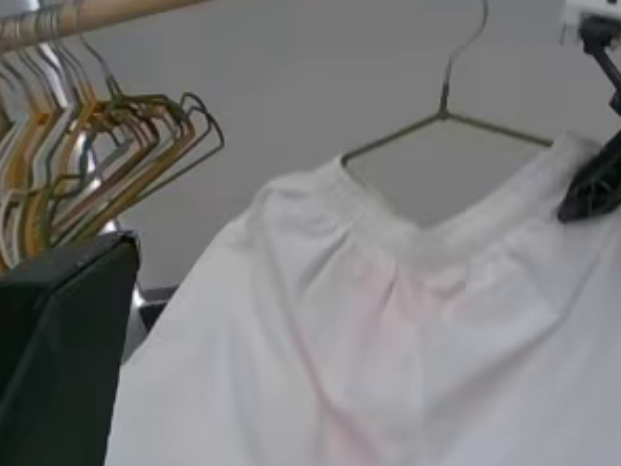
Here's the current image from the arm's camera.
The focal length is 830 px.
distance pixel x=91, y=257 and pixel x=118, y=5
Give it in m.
0.645 m.

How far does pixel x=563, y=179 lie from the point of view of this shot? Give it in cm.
43.2 cm.

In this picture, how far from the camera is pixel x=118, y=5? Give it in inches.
27.2 in.

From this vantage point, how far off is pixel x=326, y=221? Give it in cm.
44.8 cm.

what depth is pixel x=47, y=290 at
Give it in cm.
7.8 cm.

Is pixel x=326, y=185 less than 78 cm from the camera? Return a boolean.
True

